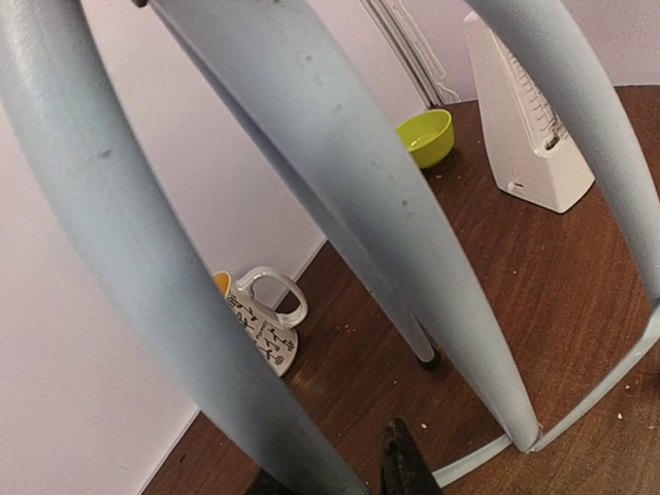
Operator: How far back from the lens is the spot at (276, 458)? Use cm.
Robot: Around 6.2 centimeters
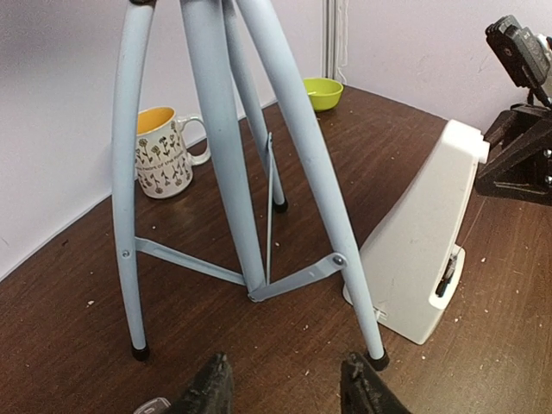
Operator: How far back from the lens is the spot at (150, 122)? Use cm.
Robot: Around 39.7 centimeters
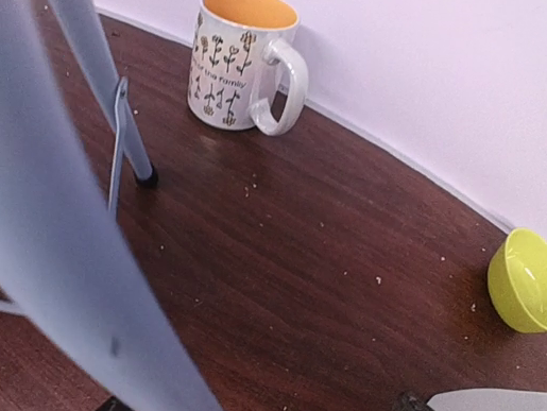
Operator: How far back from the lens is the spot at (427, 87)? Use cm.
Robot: Around 35.6 centimeters
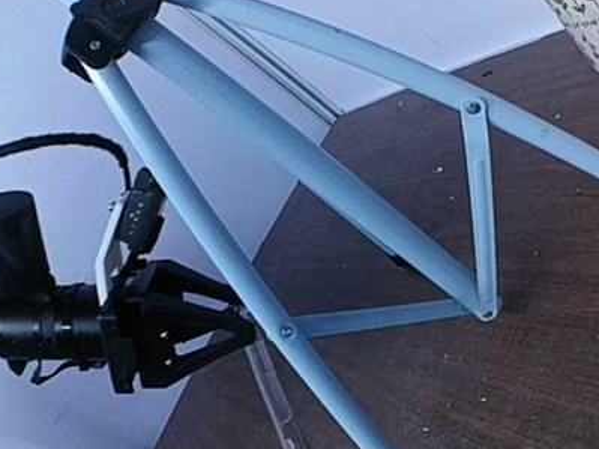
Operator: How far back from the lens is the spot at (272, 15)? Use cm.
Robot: Around 20.5 centimeters
